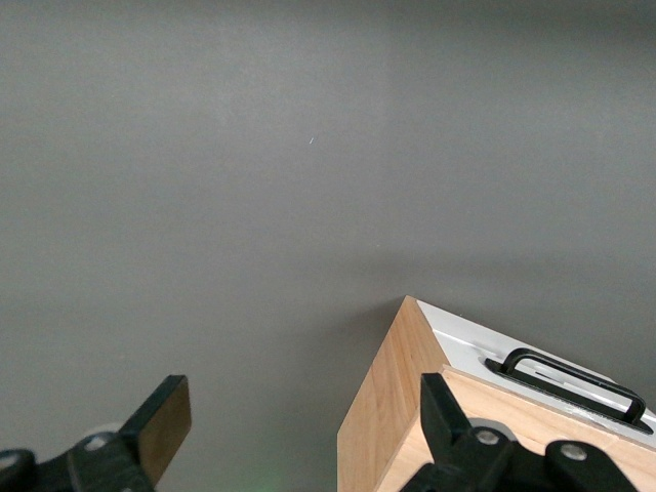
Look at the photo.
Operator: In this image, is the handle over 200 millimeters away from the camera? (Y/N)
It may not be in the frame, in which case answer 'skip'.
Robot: Y.
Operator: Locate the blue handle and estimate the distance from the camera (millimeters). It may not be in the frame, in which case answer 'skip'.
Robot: skip
